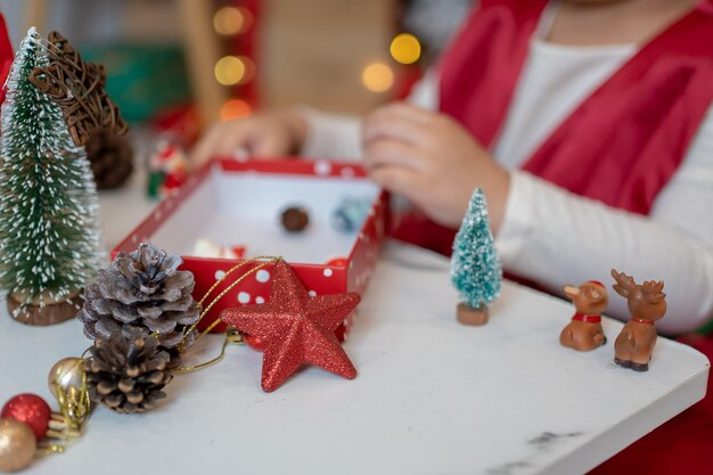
Question: Find the depth of the red polka dot box. A rough figure will do. Reply in plain English.
Answer: 71 cm.

Question: Edge to edge, how wide is the large pine cone at <142, 297>? A rough figure will do. Reply in plain English.
Answer: Something like 5 cm.

Question: Sanity check: how long is the small frosted christmas tree at <475, 263> really? A rough figure will do. Reply in plain English.
Answer: Roughly 6 cm at its longest.

Question: In the real world, how wide is the small frosted christmas tree at <475, 263>? A rough figure will do. Reply in plain English.
Answer: Somewhere near 2 cm.

Question: How long is the red glitter star ornament at <295, 328> at its longest point? A rough figure will do. Reply in plain English.
Answer: Somewhere around 6 cm.

